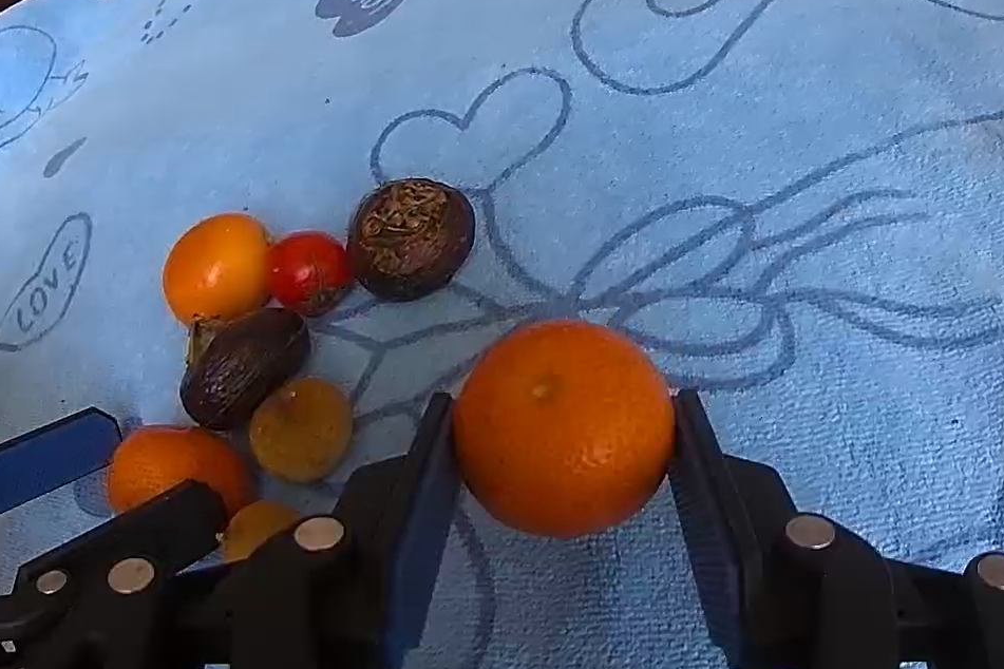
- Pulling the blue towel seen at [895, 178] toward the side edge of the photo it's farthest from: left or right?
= left
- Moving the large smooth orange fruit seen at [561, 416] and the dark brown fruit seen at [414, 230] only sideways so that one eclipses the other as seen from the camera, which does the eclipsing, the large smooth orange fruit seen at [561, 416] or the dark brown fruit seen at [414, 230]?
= the large smooth orange fruit
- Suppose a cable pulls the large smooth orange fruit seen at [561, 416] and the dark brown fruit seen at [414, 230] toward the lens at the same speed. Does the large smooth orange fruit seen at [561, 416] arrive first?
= yes
